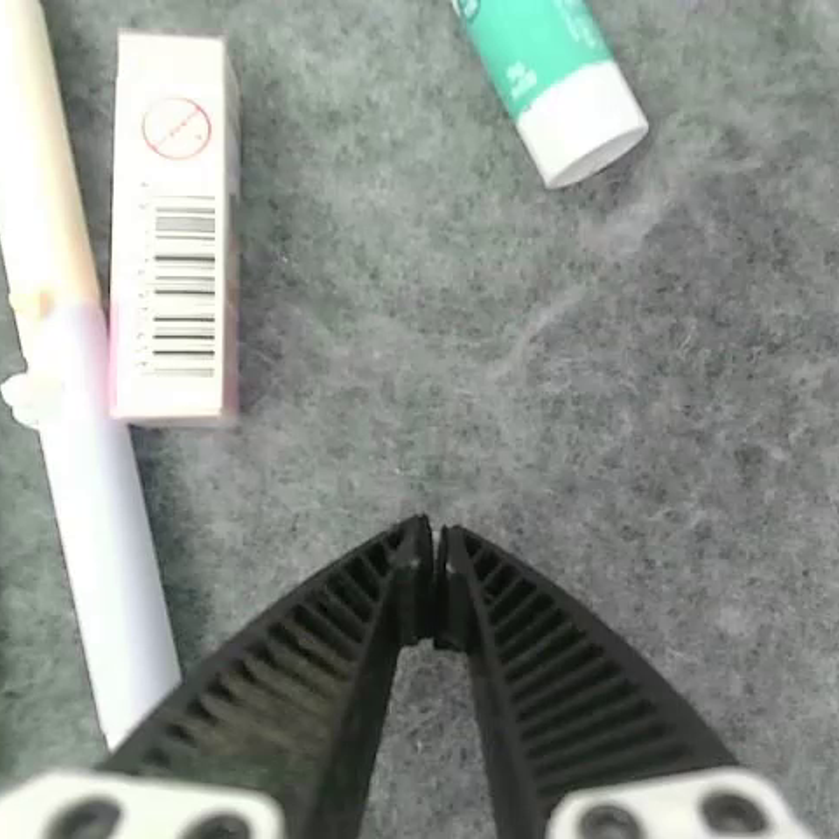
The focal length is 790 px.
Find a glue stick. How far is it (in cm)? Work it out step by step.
Location: (553, 72)
Edges: (501, 99), (605, 44)
Apparent size = sqrt((605 - 501)^2 + (99 - 44)^2) = 118 px
Physical size ≈ 2.1 cm
Distance = focal length * physical size / apparent size = 790 * 2.1 / 118 = 14.1 cm
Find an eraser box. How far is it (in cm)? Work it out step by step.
Location: (177, 226)
Edges: (173, 35), (173, 422)
Apparent size = 422 - 35 = 387 px
Physical size ≈ 6.8 cm
Distance = focal length * physical size / apparent size = 790 * 6.8 / 387 = 13.9 cm
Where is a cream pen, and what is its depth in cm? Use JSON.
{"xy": [63, 366], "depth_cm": 13.3}
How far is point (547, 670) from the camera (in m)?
0.10
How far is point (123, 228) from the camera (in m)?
0.14
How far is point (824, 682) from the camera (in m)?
0.16
